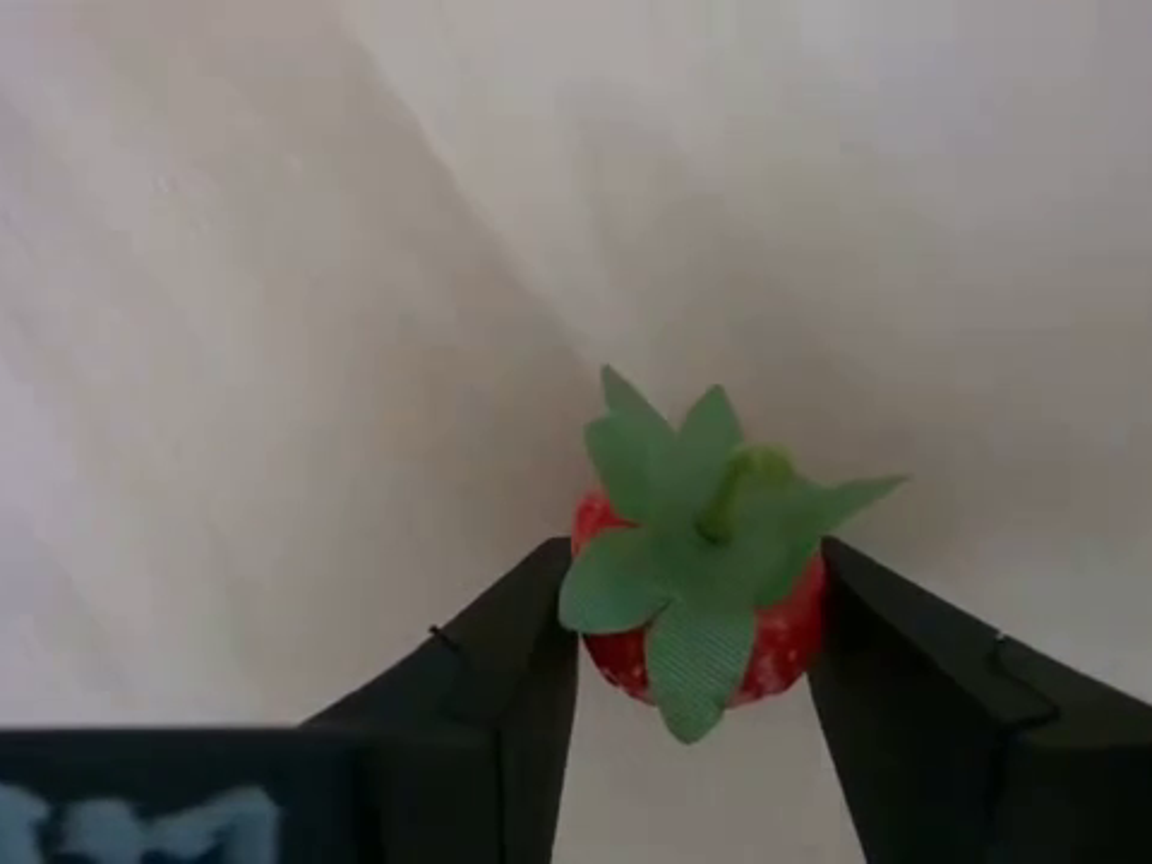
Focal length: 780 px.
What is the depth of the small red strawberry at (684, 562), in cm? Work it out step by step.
Actual size ~ 3.0 cm
Endpoints: (622, 690), (743, 444)
Apparent size = sqrt((743 - 622)**2 + (690 - 444)**2) = 274 px
Distance from the camera = focal length * actual size / apparent size = 780 * 3.0 / 274 = 8.5 cm
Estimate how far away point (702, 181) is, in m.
0.102
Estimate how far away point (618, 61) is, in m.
0.101
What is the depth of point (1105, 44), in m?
0.093
